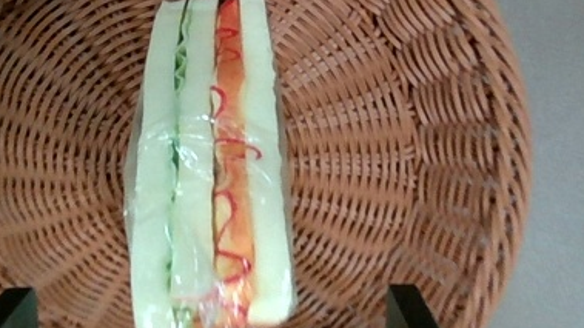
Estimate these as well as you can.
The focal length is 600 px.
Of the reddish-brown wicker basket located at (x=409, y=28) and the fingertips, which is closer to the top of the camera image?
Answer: the reddish-brown wicker basket located at (x=409, y=28)
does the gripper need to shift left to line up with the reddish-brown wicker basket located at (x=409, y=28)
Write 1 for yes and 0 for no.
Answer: 0
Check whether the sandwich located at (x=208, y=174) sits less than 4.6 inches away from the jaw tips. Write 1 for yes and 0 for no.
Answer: 1
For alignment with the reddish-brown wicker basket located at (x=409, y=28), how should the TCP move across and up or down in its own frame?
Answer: 2.6 inches to the right, then 2.6 inches up
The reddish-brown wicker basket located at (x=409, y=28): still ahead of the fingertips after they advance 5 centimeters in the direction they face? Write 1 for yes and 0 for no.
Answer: 1
